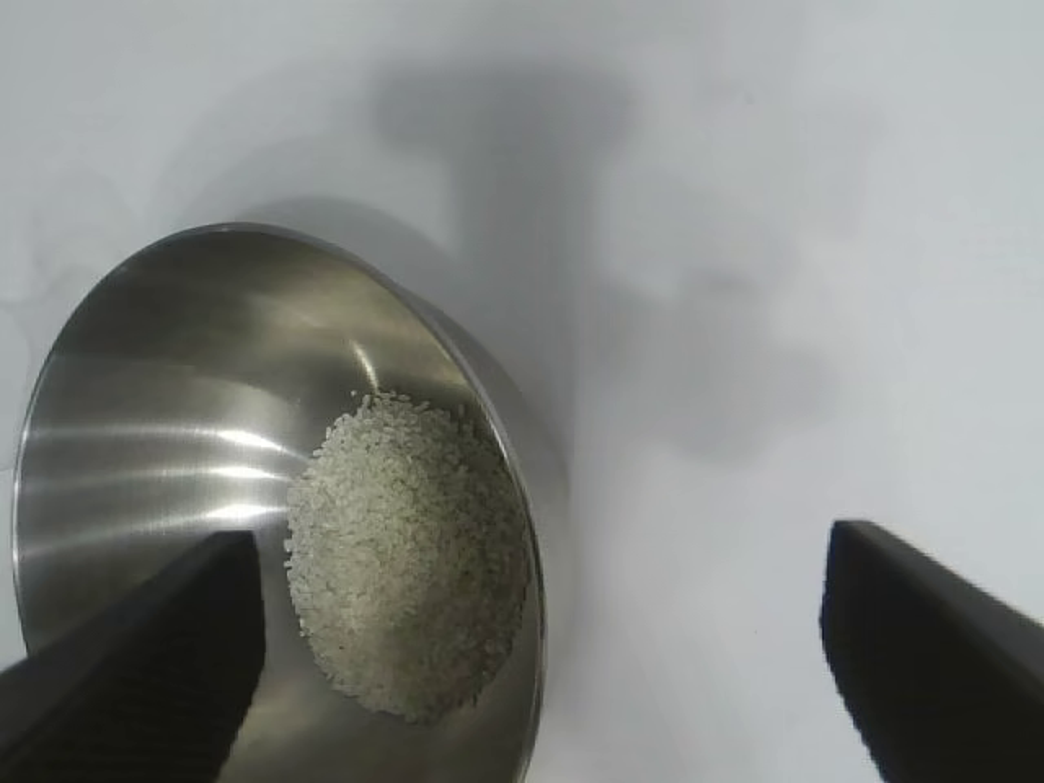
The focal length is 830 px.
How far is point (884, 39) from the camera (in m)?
0.251
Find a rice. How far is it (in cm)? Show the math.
Location: (408, 566)
Opposite edges: (407, 398), (407, 720)
Size in pixels = 720 − 398 = 322 px
Real size ≈ 11.3 cm
Depth = focal length × real size ÷ size in pixels = 830 × 11.3 ÷ 322 = 29.1 cm
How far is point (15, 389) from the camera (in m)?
0.393
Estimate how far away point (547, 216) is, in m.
0.291
